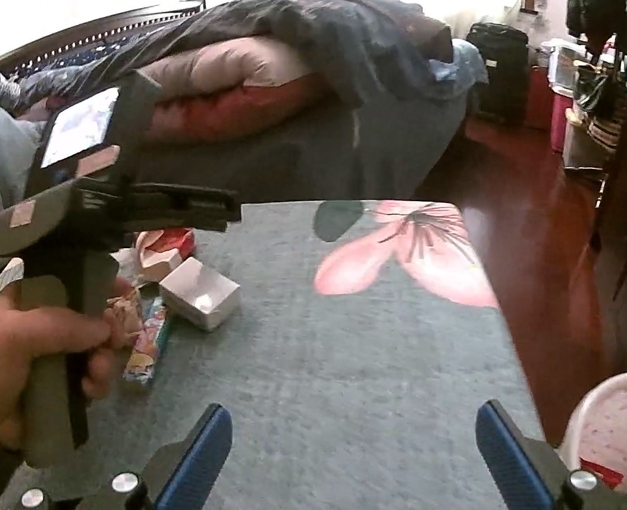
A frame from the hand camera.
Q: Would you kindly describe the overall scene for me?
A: A hand holds a dark gripper-like device with a small screen over a cloth-covered surface where a few small items sit. Behind it is a bed piled with rumpled bedding. A dark reddish floor runs along the right side, with a black suitcase and assorted belongings toward the back.
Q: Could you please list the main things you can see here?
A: Hand, handheld device, small boxes, table, bed, bedding, suitcase, round bin, gripper fingers
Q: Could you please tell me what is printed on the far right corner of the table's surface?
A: It is a large pink flower.
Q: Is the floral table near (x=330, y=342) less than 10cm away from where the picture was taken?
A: no
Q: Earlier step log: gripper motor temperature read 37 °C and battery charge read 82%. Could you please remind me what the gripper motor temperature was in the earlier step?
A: The gripper motor temperature was 37 °C.
